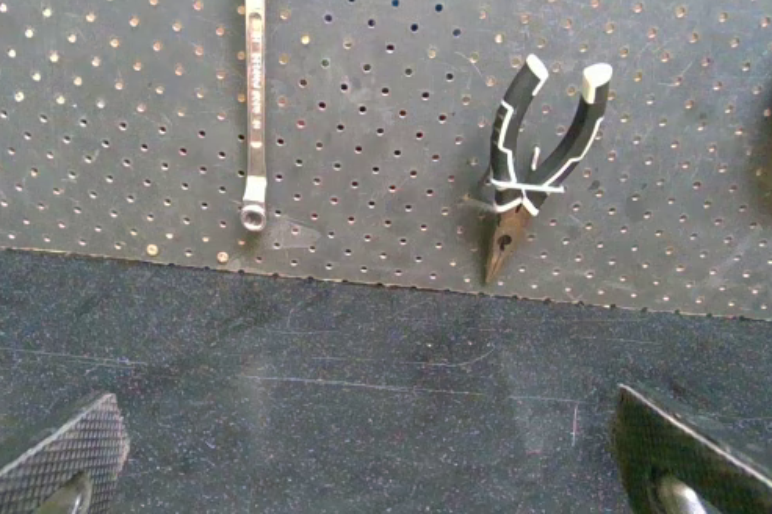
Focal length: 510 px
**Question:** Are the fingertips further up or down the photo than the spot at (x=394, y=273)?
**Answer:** The fingertips are further down in the photo.

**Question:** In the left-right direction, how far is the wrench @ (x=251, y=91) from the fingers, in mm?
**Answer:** That's 79 mm to the left.

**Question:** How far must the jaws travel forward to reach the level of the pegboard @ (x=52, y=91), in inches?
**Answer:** Something like 9.6 in.

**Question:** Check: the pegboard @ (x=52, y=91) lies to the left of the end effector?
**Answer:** Yes.

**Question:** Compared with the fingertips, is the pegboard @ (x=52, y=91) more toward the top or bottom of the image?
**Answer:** The pegboard @ (x=52, y=91) is nearer the top of the image than the fingertips.

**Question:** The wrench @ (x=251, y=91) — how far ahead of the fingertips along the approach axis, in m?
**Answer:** Around 0.238 m forward.

